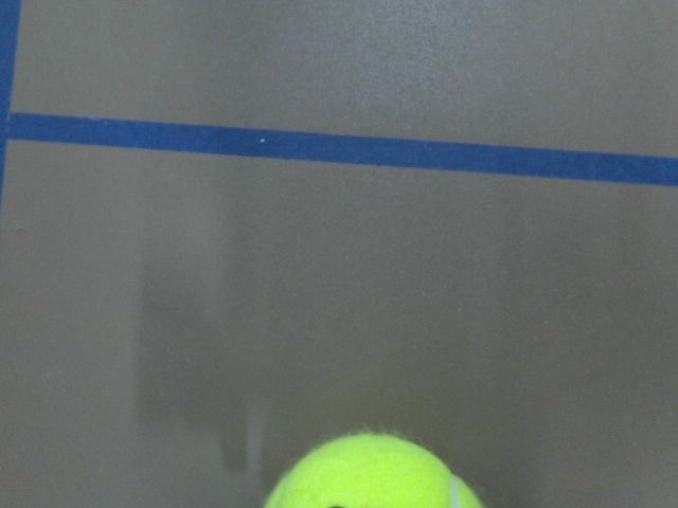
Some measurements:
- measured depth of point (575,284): 6.9 inches.
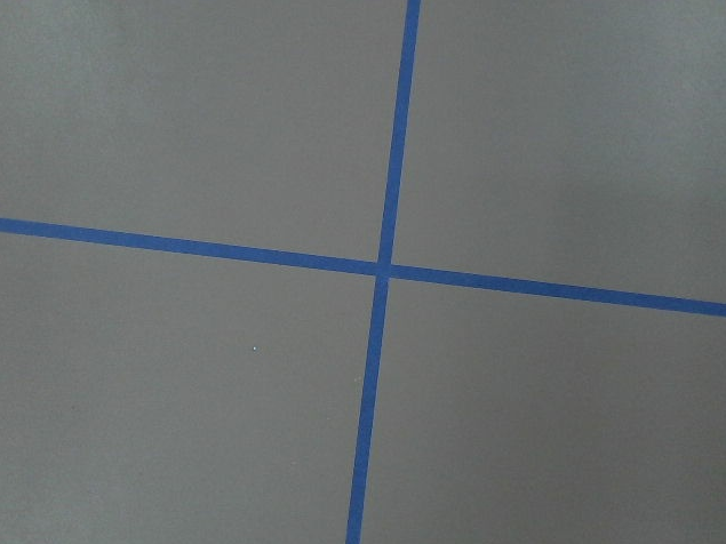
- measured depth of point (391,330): 15.4 inches.
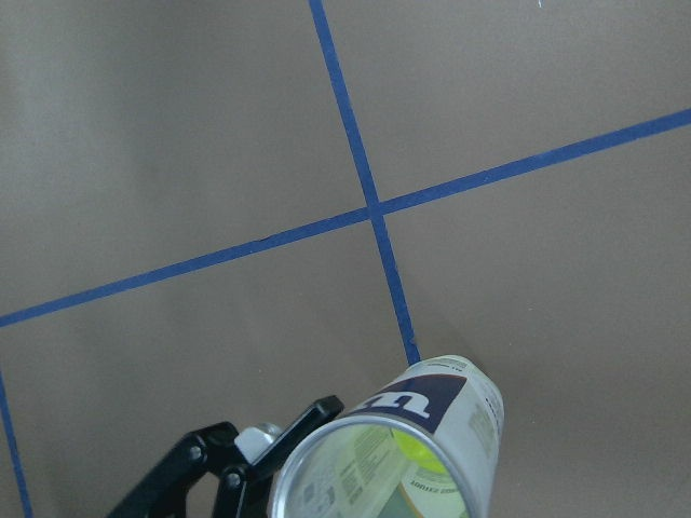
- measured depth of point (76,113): 17.8 inches.
